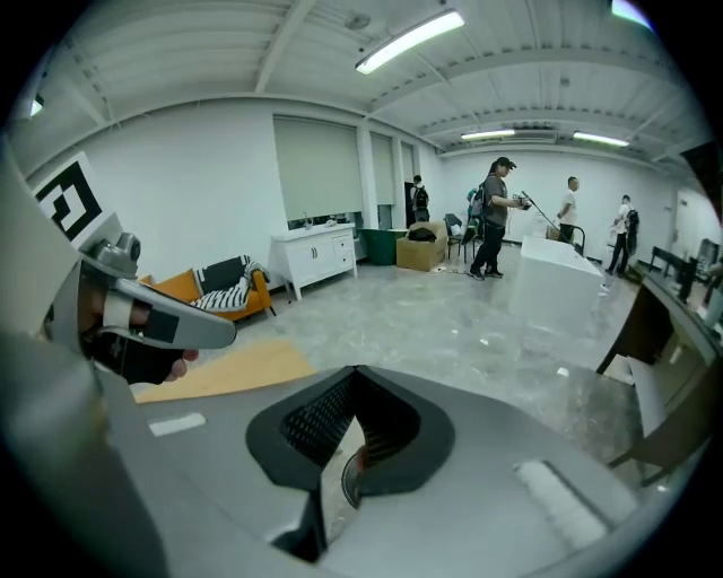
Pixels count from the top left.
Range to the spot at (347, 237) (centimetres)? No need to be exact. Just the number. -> 228
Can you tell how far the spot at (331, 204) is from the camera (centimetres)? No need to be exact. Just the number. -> 267
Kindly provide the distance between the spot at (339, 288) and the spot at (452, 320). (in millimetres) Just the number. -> 1395
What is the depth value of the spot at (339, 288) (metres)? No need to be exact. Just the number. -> 2.23
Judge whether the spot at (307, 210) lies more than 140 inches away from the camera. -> No
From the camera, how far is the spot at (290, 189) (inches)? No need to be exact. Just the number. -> 86
